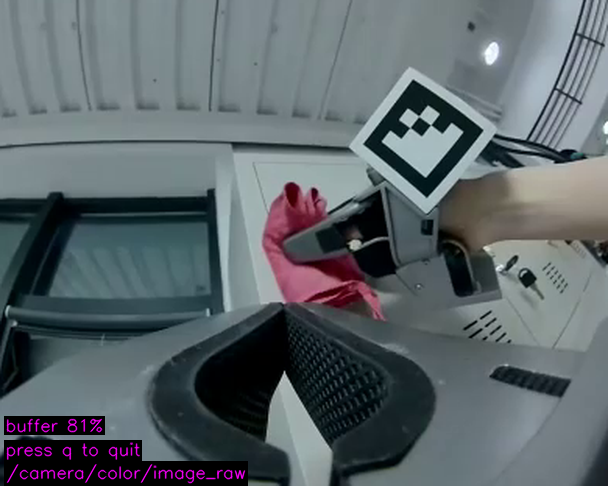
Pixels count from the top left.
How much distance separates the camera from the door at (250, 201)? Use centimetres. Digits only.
29.4
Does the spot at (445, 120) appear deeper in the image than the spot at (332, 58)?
no
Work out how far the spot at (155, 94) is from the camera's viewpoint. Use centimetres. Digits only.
98.7
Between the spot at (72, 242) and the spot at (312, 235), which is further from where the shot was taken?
spot at (72, 242)
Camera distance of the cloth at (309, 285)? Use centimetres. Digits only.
21.8
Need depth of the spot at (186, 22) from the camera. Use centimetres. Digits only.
74.6
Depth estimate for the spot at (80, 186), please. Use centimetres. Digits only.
95.5
